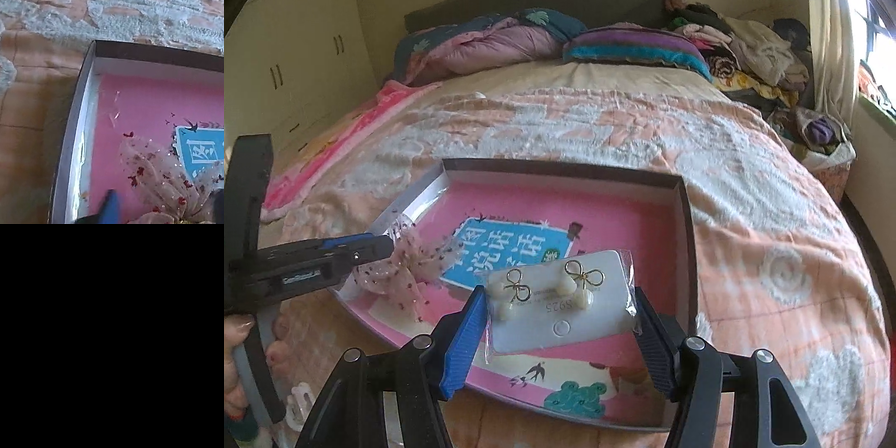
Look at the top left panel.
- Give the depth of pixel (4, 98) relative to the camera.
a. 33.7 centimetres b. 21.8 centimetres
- b
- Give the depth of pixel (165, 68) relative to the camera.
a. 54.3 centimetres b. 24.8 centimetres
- b
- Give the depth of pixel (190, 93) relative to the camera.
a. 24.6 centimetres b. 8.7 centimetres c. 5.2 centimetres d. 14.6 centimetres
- a
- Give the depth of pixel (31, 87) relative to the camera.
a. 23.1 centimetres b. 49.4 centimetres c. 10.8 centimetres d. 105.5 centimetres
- a
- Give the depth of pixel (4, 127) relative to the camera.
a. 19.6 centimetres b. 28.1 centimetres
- a
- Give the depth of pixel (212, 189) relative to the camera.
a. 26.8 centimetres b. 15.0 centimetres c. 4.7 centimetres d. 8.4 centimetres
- b
